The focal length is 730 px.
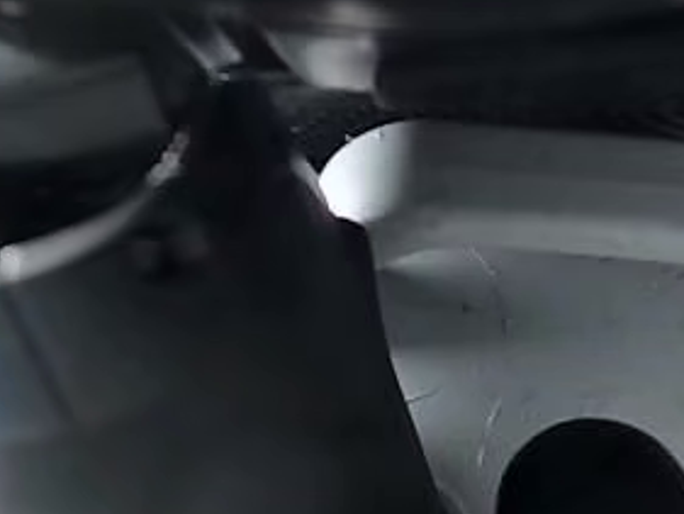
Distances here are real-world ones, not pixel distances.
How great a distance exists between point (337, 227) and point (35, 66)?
0.021 metres

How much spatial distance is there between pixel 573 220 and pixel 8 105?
43 mm

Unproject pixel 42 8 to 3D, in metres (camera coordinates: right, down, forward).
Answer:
(-0.018, -0.015, 0.052)

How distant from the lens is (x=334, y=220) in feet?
0.189

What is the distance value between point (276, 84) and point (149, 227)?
0.015 meters

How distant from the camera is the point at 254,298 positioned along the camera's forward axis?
5.2 cm

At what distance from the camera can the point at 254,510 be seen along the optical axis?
5.4 cm

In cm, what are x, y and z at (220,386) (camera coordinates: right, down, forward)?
(-0.8, 0.9, 5.2)

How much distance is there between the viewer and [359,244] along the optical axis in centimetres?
6.0

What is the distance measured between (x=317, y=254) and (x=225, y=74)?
0.044 feet

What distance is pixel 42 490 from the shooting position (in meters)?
0.054

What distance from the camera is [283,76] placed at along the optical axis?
5.9cm

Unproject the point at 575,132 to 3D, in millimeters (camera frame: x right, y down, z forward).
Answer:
(22, -11, 67)

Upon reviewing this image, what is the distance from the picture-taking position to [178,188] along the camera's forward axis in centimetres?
5.0

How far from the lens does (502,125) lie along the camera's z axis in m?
0.068

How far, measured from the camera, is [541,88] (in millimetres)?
56
